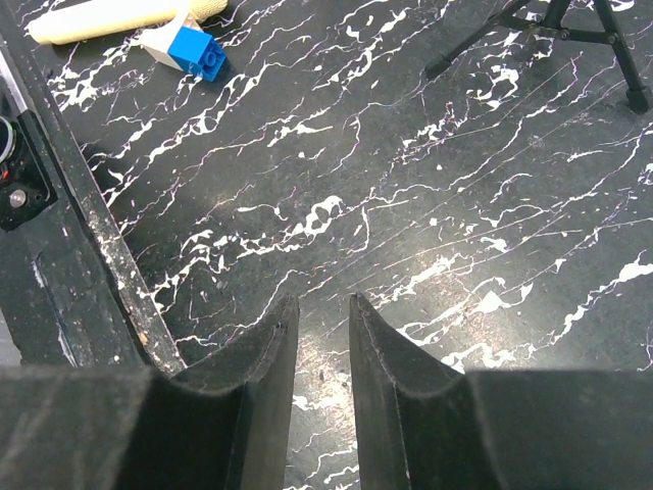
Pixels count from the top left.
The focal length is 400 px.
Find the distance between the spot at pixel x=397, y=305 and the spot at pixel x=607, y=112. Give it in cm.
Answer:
23.6 cm
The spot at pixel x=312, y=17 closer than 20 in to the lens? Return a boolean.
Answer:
True
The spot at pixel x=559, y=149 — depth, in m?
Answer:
Around 0.330 m.
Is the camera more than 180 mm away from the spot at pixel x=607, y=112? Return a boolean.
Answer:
True
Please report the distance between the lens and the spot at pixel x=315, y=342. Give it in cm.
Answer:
34.4 cm, roughly.
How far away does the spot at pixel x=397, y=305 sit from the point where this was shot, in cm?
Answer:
It's roughly 33.5 cm from the lens.
